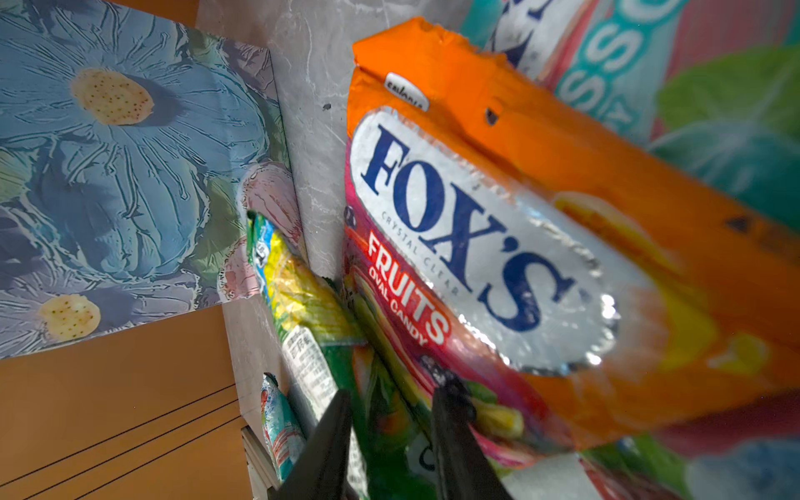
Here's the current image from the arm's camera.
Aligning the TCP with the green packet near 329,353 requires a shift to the left.
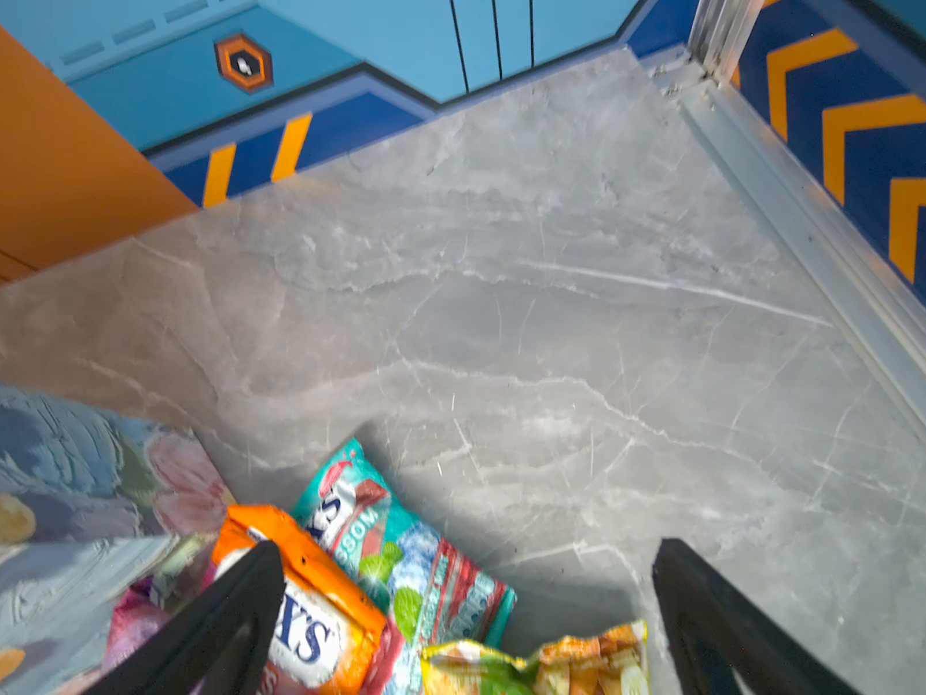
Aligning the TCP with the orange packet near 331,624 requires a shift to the left.
